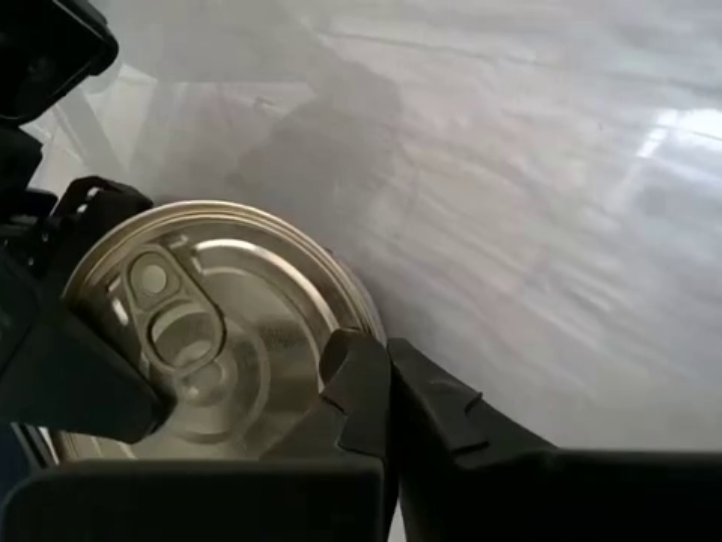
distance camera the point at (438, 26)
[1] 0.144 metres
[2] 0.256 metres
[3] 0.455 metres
[1] 0.144 metres

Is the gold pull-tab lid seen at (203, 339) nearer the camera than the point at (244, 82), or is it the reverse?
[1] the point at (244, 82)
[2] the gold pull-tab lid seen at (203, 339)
[2] the gold pull-tab lid seen at (203, 339)

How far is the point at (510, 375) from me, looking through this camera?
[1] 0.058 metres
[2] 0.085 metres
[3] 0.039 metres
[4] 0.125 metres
[4] 0.125 metres

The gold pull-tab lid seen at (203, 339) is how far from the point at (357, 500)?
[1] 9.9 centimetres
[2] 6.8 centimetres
[1] 9.9 centimetres

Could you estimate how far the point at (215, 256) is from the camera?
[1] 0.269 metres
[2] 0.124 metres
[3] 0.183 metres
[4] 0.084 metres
[2] 0.124 metres

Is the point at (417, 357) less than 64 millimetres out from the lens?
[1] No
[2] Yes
[1] No

